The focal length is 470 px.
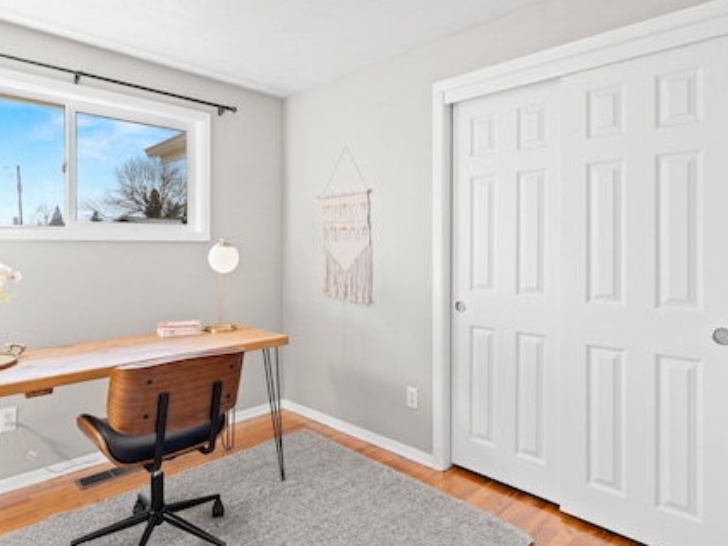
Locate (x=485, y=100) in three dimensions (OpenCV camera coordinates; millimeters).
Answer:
(647, -944, 2599)

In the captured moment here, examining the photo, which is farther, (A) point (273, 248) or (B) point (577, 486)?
(A) point (273, 248)

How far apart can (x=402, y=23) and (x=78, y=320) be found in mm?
2459

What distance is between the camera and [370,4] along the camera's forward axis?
2282 mm

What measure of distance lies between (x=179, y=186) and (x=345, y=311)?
1462 mm

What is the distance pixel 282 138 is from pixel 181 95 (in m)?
0.88

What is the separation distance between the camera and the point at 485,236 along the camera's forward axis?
263 cm

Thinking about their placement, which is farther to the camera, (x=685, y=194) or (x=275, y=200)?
(x=275, y=200)

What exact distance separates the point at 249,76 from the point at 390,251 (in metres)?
1.59

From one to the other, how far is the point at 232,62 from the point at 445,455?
276cm

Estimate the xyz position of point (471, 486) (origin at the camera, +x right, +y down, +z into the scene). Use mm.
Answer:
(561, 1144, 2614)

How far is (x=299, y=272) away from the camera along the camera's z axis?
3.61 meters

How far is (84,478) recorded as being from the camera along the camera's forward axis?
2.55m

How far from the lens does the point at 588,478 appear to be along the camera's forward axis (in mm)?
2301

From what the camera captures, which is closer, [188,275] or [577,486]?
[577,486]

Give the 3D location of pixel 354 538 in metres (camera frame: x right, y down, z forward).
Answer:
(-0.05, 1.16, 2.09)

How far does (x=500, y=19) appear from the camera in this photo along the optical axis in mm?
2479

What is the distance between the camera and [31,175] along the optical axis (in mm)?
2509

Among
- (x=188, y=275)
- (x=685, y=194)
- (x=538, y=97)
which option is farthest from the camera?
(x=188, y=275)

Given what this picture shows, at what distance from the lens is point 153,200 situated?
10.0 ft

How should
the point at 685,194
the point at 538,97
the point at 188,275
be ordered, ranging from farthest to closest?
1. the point at 188,275
2. the point at 538,97
3. the point at 685,194

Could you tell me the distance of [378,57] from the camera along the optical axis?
9.67ft

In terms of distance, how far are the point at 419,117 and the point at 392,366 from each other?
1.55m
